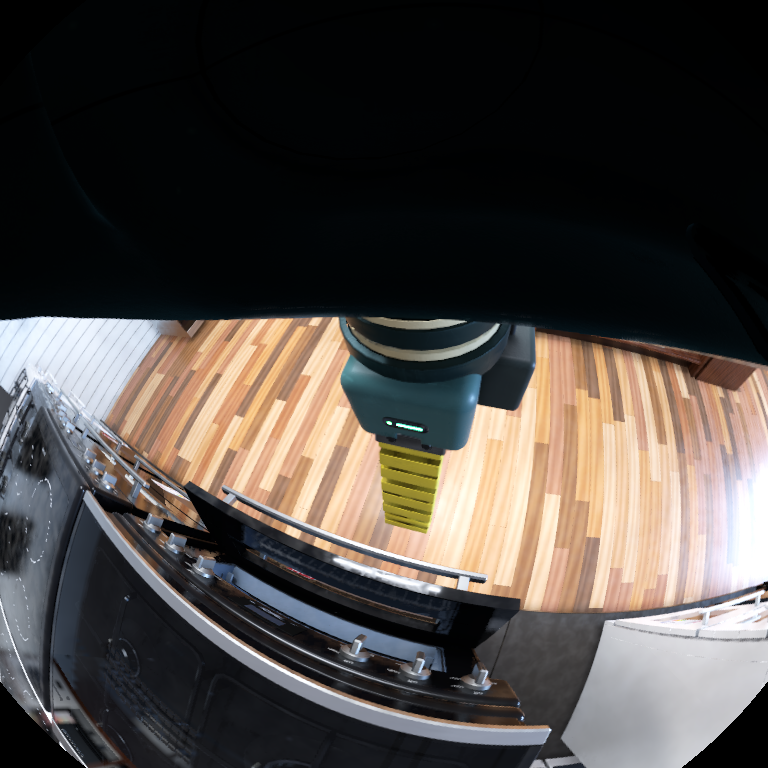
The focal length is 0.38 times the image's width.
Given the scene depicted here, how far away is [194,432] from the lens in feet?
4.913

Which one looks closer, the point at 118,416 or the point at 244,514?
the point at 244,514

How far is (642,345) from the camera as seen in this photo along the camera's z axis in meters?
1.193

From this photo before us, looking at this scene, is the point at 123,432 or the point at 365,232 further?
the point at 123,432

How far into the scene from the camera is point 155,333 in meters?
2.158

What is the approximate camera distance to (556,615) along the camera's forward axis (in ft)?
2.313

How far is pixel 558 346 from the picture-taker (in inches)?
57.01

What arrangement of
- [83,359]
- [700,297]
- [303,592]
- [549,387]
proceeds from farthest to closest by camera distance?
1. [83,359]
2. [549,387]
3. [303,592]
4. [700,297]

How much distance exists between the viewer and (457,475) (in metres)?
1.161

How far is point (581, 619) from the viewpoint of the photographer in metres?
0.663

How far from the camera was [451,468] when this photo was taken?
1183 mm

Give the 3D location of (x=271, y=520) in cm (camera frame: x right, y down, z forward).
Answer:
(-50.6, 61.4, 115.4)

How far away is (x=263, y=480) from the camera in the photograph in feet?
4.175

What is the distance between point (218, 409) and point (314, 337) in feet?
2.445

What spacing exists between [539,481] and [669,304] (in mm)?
1297

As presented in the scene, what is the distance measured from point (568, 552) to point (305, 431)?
131.8 centimetres

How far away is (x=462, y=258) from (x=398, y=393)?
7.5 cm

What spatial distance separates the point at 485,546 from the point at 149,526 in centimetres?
108.5

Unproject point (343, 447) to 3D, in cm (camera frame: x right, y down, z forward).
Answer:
(-18.6, 29.2, 131.8)

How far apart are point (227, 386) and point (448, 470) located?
1388mm

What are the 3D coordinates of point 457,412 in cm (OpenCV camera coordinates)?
(2.5, 1.0, 9.6)

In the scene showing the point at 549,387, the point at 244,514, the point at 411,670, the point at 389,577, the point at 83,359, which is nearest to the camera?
the point at 411,670

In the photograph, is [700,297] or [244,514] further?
[244,514]
